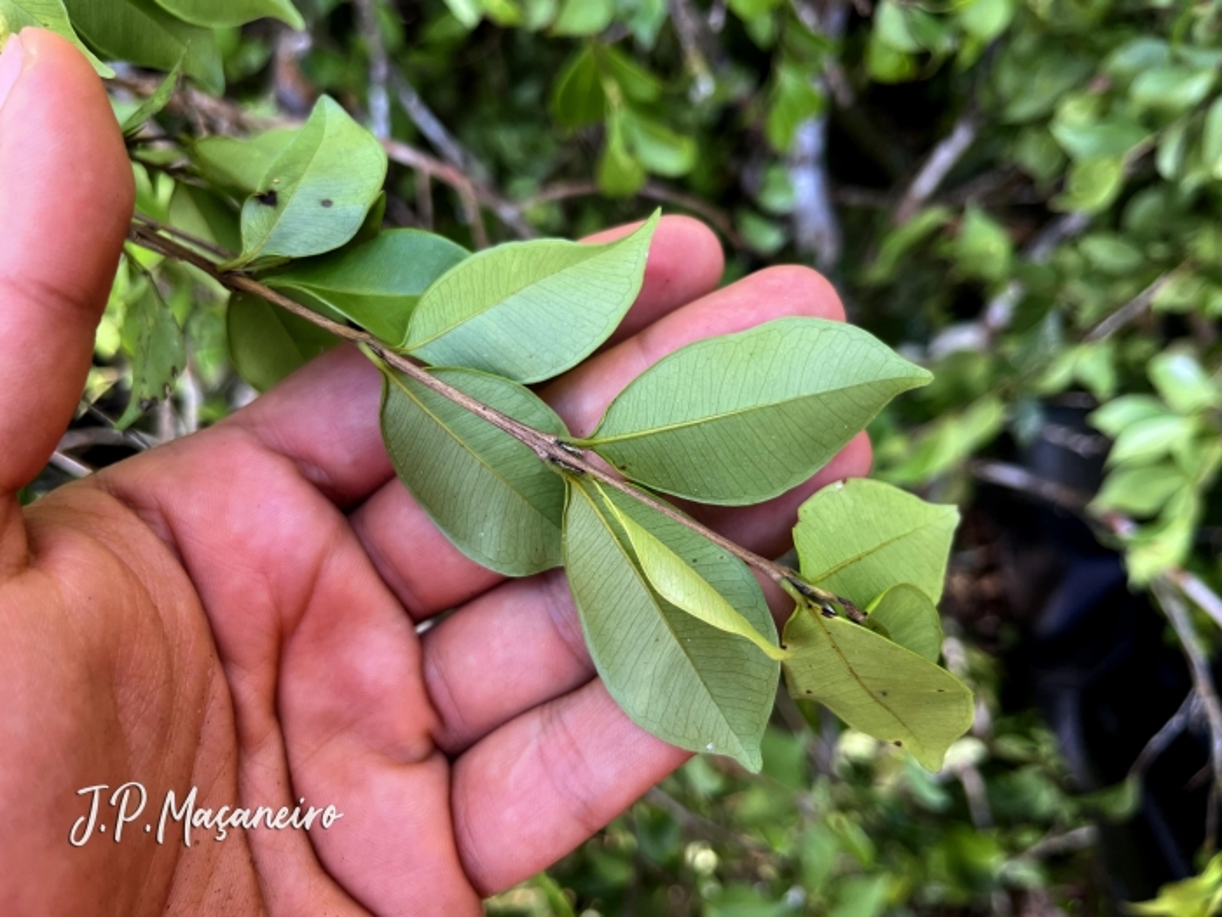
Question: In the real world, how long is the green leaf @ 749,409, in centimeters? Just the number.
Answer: 5

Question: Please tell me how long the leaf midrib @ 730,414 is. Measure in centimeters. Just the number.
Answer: 5

